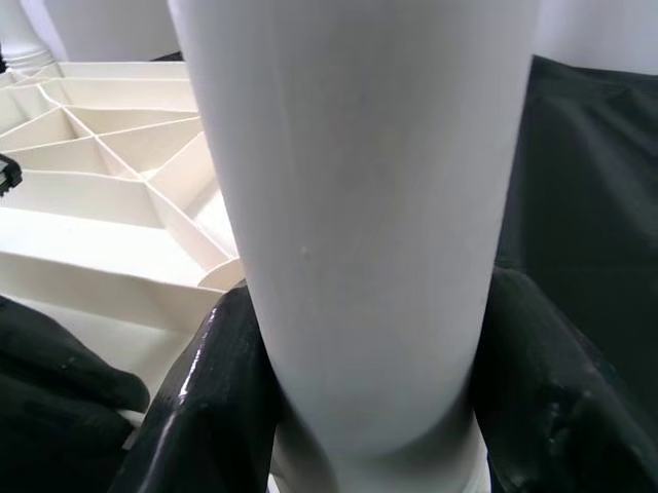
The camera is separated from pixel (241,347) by 61 mm.
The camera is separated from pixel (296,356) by 58 mm.
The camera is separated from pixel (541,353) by 57 mm.
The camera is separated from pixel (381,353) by 54 mm.
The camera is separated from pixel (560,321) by 61 mm.
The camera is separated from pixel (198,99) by 55 mm.
